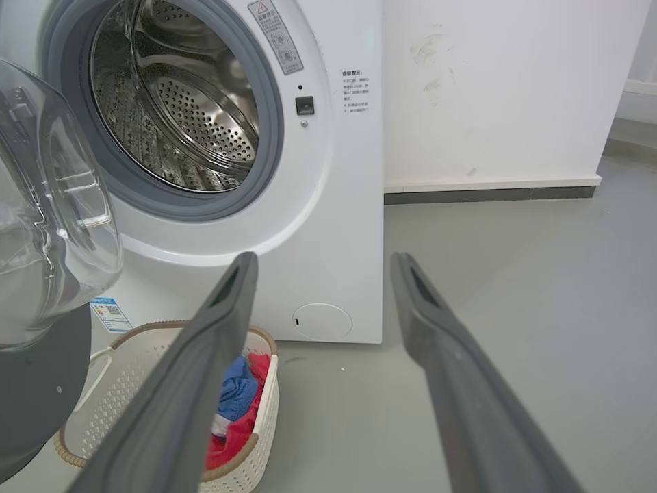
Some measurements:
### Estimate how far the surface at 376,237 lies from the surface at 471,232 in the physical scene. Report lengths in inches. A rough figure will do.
approximately 23 in

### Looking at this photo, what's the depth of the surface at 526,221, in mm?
approximately 1000 mm

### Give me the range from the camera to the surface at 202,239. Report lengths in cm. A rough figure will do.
approximately 56 cm

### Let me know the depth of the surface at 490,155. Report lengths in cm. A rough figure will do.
approximately 101 cm

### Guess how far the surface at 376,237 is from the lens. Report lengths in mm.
approximately 509 mm

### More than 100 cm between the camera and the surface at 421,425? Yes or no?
no

